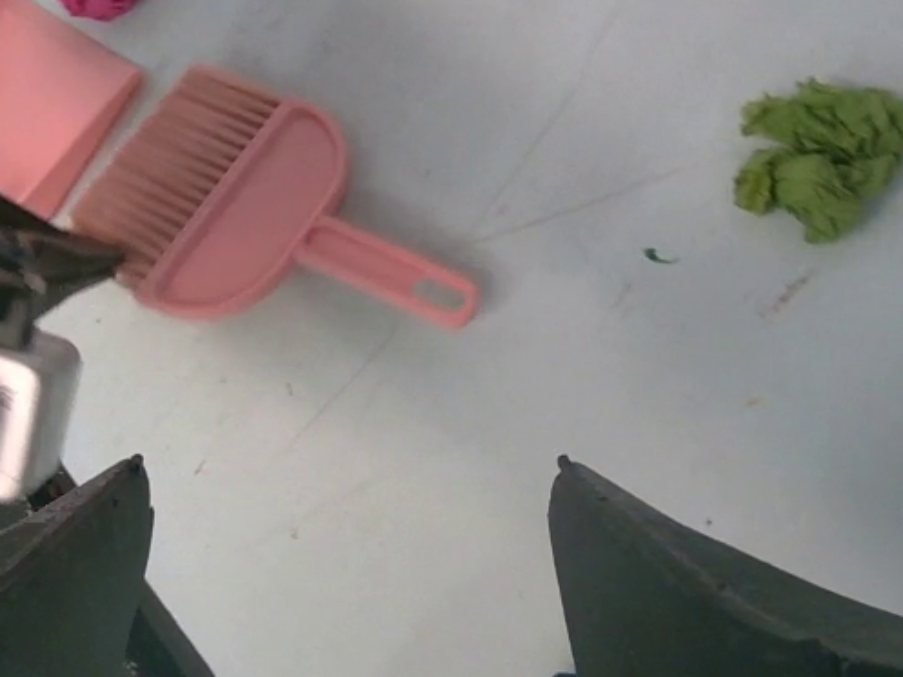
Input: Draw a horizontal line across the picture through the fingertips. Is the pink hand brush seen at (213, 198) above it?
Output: yes
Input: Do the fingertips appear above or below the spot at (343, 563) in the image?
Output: above
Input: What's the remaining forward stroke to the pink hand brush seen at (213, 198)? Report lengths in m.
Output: 0.206
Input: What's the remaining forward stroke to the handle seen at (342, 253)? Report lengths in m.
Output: 0.179
